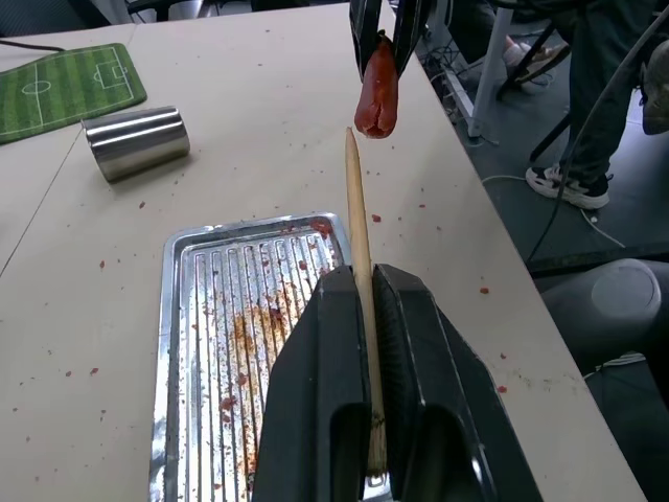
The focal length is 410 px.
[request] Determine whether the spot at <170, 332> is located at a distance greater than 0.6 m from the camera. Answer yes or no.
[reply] No
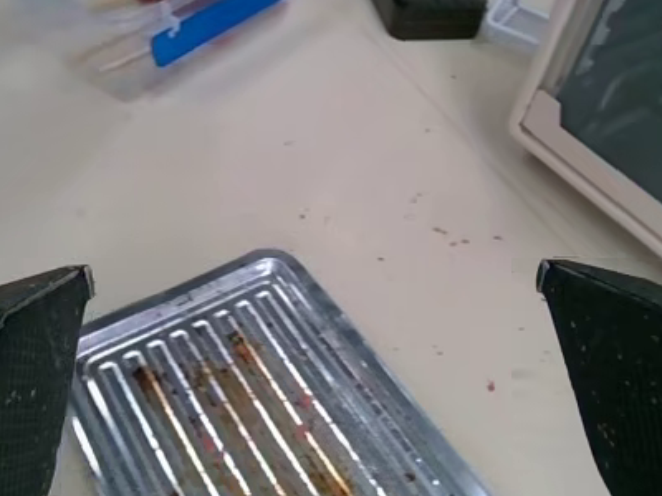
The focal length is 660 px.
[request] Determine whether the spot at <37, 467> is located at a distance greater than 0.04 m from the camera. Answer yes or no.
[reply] Yes
